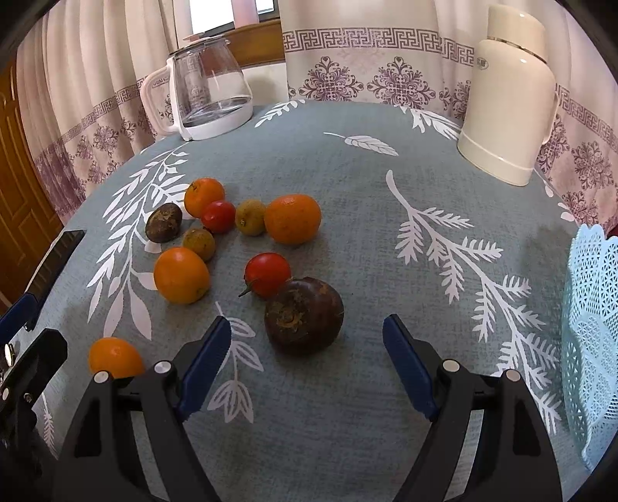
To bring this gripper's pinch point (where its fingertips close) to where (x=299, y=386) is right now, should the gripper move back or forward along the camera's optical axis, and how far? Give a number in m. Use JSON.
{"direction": "back", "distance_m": 0.020}

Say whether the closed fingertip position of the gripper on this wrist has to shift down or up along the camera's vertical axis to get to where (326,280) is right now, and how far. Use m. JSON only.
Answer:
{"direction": "up", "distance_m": 0.020}

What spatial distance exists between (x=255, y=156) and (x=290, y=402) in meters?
0.262

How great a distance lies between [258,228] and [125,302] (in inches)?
5.13

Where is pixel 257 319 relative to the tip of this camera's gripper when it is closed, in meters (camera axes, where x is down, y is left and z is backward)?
(0.003, 0.031, -0.009)

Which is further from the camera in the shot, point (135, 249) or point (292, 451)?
point (135, 249)

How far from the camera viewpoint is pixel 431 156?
0.802ft

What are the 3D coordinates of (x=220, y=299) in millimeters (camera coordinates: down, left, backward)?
(29, 58, -149)

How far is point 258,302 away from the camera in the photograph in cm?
14.6

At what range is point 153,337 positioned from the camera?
132mm

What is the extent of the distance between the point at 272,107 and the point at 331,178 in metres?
0.309

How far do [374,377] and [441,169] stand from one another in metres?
0.231

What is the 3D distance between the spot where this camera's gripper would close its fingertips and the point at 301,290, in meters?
0.023

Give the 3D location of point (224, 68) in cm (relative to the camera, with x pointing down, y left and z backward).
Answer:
(-32.7, 14.4, -30.3)

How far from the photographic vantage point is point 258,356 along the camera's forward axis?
12.2 centimetres

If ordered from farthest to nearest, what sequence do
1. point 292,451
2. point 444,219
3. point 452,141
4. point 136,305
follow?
point 452,141, point 444,219, point 136,305, point 292,451

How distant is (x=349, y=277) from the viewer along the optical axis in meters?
0.150

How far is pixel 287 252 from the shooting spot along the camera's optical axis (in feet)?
0.559

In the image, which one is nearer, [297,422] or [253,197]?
[297,422]

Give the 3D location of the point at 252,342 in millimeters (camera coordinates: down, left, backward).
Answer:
(51, 32, -128)

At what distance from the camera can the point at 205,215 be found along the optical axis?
0.589 feet

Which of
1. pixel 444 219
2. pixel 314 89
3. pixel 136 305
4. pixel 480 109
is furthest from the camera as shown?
pixel 314 89

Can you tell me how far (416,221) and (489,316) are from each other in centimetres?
9.4

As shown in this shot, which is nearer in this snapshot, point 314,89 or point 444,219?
point 444,219

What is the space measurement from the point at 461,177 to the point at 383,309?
0.629 feet

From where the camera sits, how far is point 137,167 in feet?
1.039

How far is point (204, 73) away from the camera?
29.4cm
